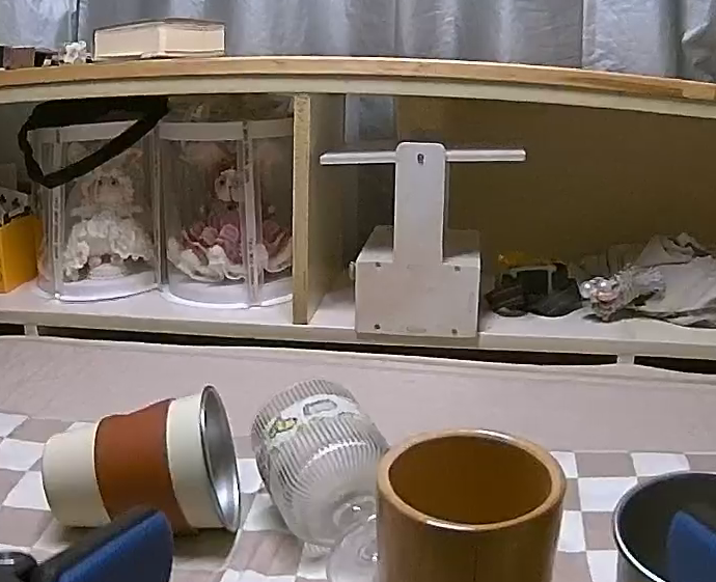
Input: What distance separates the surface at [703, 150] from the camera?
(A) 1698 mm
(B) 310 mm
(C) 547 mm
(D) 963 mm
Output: (D) 963 mm
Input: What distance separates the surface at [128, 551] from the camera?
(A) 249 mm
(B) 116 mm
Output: (B) 116 mm
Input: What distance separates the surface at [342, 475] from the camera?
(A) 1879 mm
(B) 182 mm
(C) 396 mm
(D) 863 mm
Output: (C) 396 mm
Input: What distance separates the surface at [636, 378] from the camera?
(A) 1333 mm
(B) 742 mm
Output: (B) 742 mm
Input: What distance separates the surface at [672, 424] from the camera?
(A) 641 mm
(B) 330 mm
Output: (A) 641 mm
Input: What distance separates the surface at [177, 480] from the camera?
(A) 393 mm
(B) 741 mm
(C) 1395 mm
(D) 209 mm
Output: (A) 393 mm
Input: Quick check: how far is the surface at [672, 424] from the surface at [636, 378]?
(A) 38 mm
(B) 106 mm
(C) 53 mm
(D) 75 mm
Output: (B) 106 mm
